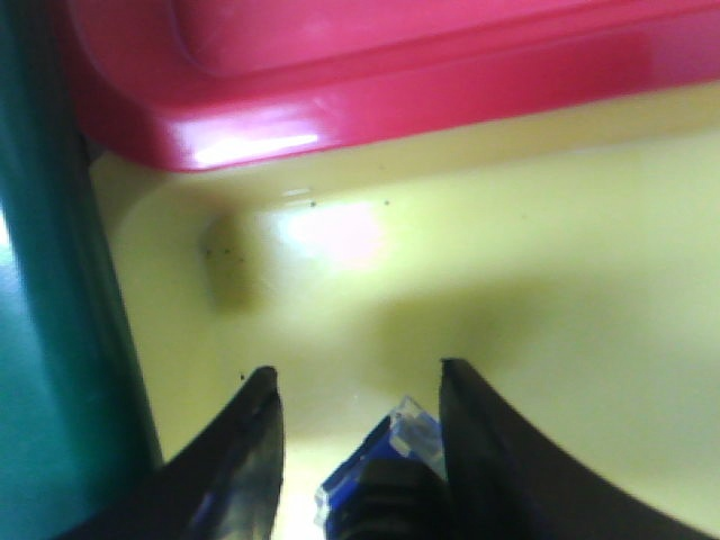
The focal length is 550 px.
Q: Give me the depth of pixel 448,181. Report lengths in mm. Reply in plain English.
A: The range from the camera to pixel 448,181 is 153mm.
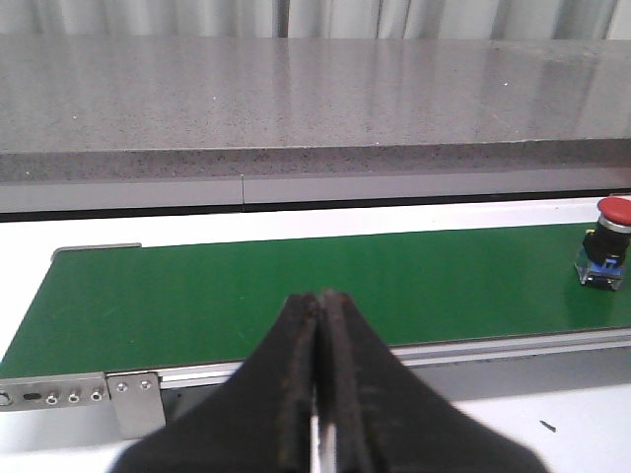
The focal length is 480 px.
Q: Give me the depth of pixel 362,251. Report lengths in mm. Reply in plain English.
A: The range from the camera to pixel 362,251 is 468mm.
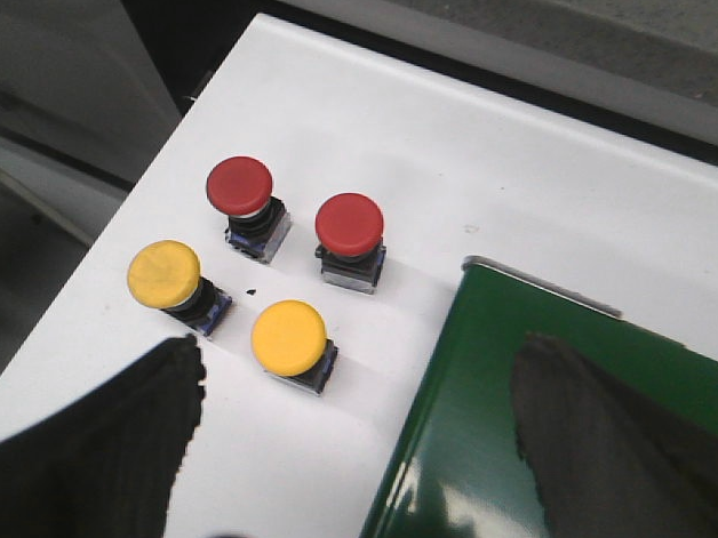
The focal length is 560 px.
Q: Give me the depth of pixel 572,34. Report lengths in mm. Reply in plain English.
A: The range from the camera to pixel 572,34 is 356mm.
